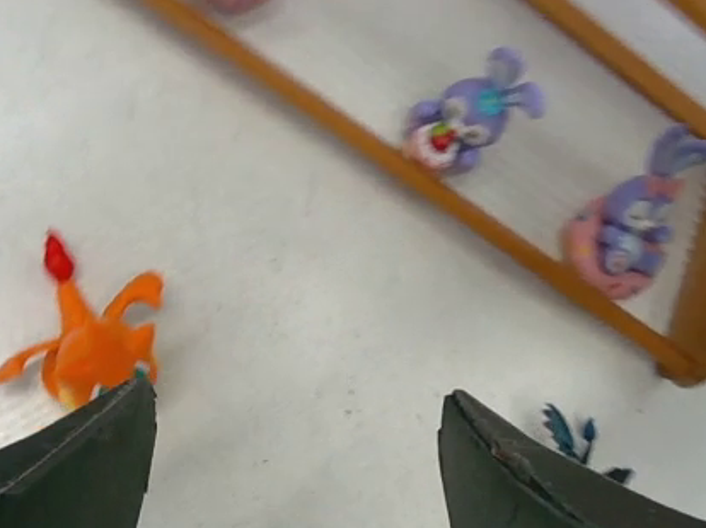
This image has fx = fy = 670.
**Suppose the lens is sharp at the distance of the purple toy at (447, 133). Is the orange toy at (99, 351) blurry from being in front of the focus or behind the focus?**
in front of the focus

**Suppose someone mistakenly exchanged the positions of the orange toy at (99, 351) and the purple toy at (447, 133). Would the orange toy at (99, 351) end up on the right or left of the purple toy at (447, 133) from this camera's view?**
right

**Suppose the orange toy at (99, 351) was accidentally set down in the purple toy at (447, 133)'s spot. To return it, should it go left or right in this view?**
left

